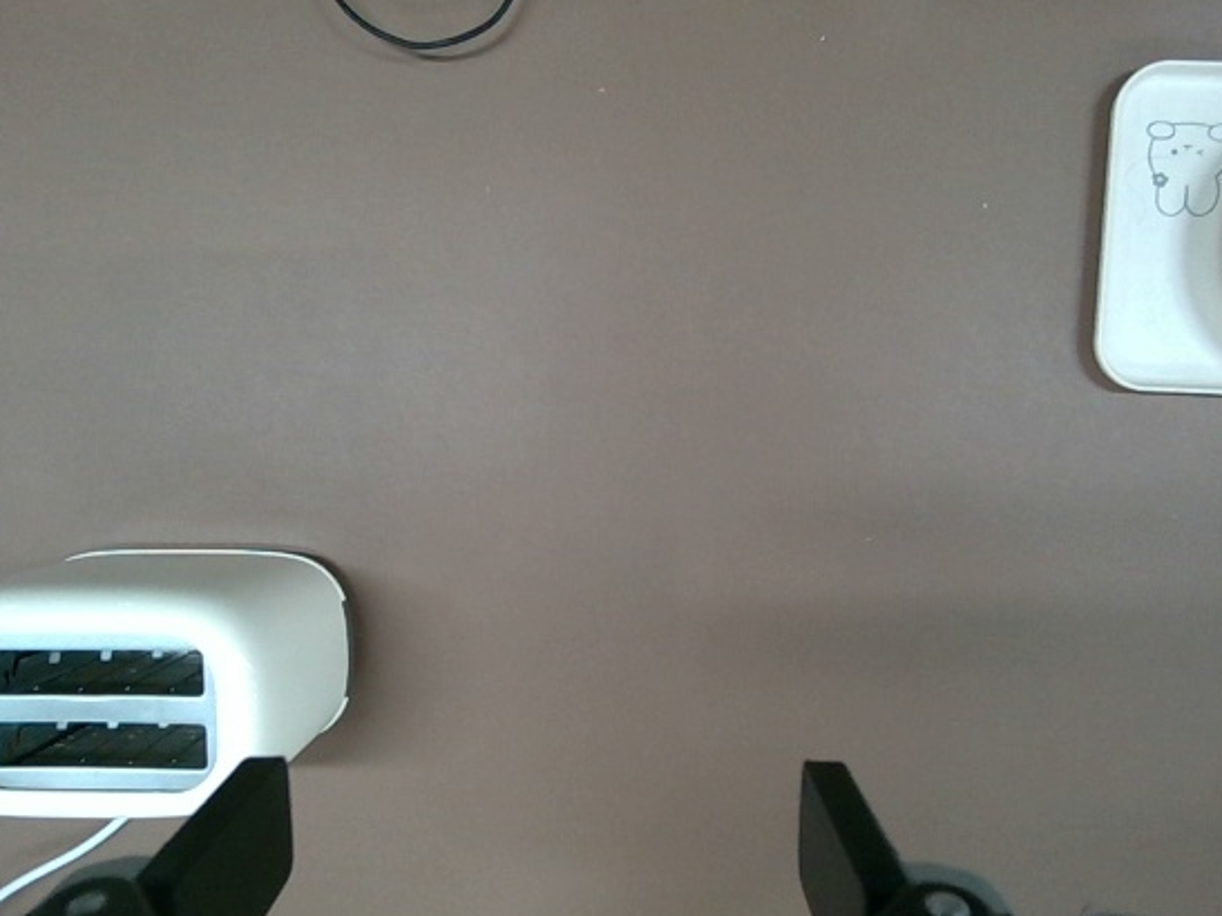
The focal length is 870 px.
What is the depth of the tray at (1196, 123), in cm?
59.2
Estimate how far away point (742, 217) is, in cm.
60.3
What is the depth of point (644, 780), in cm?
62.0
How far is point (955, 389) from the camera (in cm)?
60.5
